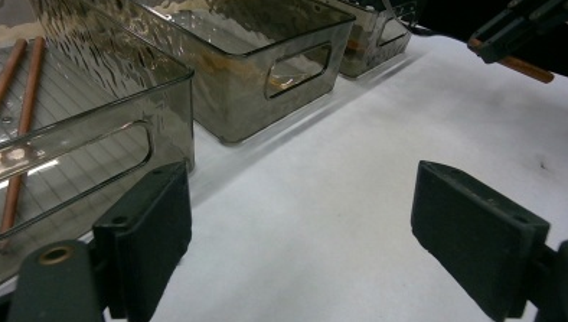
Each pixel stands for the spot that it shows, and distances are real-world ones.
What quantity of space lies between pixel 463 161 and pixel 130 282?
0.290m

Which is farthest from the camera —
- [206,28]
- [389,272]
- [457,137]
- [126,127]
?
[206,28]

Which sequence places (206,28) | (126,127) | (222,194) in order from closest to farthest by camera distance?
1. (126,127)
2. (222,194)
3. (206,28)

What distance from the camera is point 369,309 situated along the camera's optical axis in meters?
0.170

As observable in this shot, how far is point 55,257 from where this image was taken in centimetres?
6.0

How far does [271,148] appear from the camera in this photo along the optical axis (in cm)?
25.3

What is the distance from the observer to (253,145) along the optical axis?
0.252 m

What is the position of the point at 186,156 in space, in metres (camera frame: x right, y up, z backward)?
(-0.065, 0.003, -0.207)

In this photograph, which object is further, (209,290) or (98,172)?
(98,172)

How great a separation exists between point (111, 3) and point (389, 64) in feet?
1.046

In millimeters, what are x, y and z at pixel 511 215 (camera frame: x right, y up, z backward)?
(49, -12, -69)

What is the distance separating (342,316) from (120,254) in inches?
5.38

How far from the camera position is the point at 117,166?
0.692 ft

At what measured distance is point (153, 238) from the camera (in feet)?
0.232

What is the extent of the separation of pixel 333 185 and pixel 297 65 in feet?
0.580

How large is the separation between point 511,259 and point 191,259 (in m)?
0.151

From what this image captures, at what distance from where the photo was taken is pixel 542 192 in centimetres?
26.4

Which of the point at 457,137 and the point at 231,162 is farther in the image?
the point at 457,137

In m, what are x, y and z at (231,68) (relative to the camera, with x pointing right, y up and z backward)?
(-0.034, 0.059, -0.199)

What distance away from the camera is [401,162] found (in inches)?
10.42

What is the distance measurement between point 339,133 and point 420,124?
92 mm

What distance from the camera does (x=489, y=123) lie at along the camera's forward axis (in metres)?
0.335

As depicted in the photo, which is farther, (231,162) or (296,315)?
(231,162)
